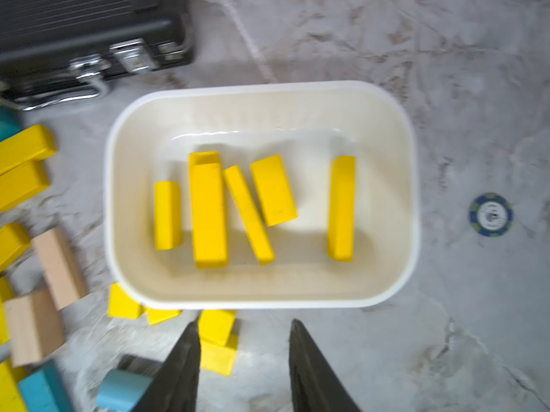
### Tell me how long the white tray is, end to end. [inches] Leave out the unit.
9.6

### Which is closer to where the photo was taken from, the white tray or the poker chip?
white tray

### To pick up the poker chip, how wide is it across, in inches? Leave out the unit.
1.7

